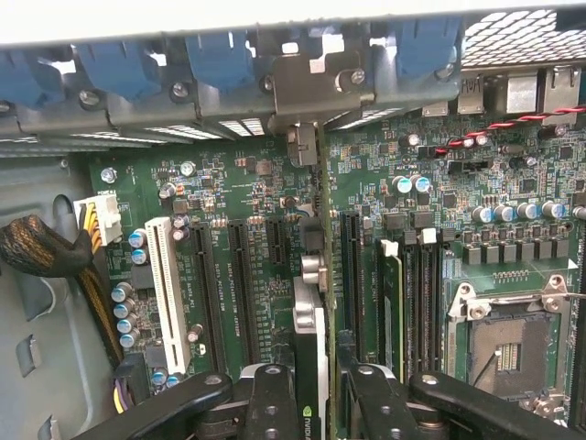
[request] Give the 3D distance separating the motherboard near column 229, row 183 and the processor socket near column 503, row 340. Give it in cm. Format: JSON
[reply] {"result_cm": 18.8}
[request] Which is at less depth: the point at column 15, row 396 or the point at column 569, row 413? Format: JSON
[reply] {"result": "point at column 15, row 396"}
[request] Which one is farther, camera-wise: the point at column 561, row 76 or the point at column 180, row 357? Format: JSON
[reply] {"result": "point at column 180, row 357"}
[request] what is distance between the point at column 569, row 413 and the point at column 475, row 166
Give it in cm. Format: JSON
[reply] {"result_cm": 17.8}
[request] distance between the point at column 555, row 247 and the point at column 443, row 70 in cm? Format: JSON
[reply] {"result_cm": 17.6}
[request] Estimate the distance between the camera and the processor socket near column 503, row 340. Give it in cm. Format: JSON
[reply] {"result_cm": 21.8}
